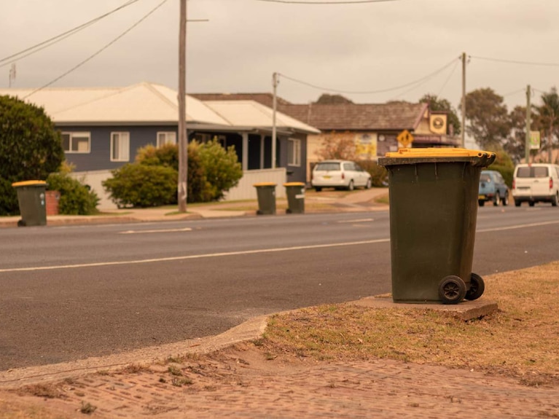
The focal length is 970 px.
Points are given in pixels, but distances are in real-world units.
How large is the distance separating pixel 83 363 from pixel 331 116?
214 feet

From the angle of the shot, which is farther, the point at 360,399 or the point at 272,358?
the point at 272,358

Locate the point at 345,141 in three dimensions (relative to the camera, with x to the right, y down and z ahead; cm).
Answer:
(447, -457, 6561)

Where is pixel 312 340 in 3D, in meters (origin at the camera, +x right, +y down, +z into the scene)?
(0.26, 1.04, 7.70)

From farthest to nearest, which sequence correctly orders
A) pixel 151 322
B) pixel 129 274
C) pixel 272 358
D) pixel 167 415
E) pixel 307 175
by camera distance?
1. pixel 307 175
2. pixel 129 274
3. pixel 151 322
4. pixel 272 358
5. pixel 167 415

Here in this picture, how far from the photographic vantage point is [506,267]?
14.7 metres

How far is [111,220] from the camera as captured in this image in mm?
27160

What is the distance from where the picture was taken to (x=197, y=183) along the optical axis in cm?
3788

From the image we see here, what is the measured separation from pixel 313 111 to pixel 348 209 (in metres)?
36.1

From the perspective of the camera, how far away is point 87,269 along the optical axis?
13031 mm

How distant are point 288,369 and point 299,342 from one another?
808 mm

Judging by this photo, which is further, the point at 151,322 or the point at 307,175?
the point at 307,175

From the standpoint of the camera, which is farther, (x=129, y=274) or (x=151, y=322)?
(x=129, y=274)

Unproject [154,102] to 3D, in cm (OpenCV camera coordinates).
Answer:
(-629, -541, 4907)

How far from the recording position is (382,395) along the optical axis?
594 centimetres

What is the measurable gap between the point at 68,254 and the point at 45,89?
4043cm

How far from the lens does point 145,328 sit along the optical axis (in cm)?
845

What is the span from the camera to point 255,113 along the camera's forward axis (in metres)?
55.9

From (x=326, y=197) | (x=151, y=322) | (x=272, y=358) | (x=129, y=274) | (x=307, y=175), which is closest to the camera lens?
(x=272, y=358)

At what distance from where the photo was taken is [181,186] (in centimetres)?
3163

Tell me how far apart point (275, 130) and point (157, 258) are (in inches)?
1471

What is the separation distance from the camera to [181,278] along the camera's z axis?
40.3 feet

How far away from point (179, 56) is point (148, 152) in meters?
6.68
